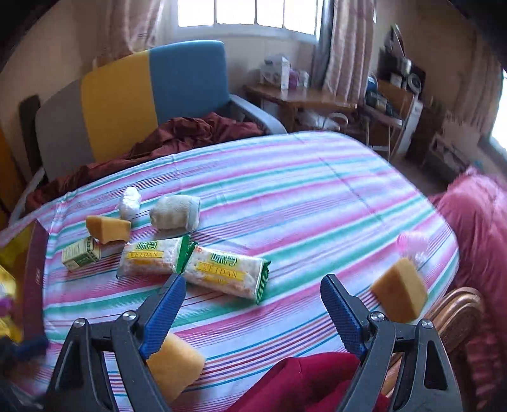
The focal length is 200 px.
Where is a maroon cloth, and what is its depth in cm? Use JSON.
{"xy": [177, 133], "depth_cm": 54.9}
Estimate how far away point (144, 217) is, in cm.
30.0
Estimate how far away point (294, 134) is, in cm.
52.4
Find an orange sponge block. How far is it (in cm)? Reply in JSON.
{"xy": [109, 228], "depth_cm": 22.4}
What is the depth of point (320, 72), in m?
1.101
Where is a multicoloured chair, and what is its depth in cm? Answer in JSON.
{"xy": [136, 94], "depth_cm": 63.2}
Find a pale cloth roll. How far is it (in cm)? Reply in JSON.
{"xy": [176, 211], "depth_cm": 26.1}
